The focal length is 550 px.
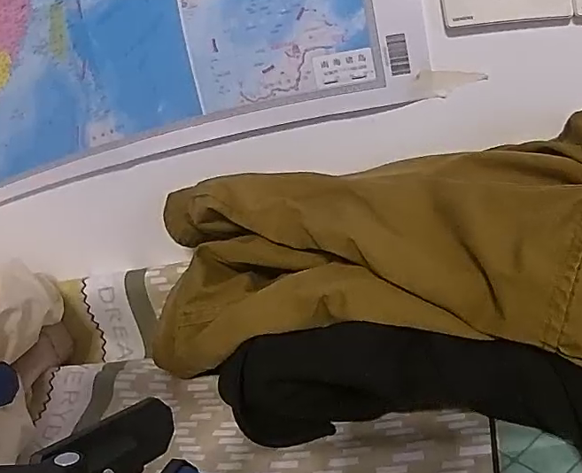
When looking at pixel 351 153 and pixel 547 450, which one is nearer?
pixel 547 450

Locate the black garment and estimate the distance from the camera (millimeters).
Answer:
[508,394], 235 millimeters

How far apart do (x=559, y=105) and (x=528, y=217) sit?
124 mm

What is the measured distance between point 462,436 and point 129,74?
1.109 ft

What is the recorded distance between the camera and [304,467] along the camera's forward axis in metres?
0.267

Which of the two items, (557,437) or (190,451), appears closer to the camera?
(557,437)

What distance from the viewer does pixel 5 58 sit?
0.413 m

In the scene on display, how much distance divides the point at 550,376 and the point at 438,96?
0.198 meters

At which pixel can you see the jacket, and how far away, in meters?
[508,271], 0.237 meters

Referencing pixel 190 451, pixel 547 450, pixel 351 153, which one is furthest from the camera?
pixel 351 153

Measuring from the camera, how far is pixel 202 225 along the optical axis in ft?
1.145

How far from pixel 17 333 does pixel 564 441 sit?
403 millimetres

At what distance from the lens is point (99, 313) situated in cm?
46.4

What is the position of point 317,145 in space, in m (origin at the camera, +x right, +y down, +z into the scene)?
(0.017, -0.063, 0.377)

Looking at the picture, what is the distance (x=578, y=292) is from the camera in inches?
8.56

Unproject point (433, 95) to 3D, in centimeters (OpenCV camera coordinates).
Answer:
(8.9, -9.4, 34.2)

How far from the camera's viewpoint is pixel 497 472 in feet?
0.732

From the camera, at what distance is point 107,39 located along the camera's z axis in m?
0.385

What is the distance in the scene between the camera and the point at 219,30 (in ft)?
1.194
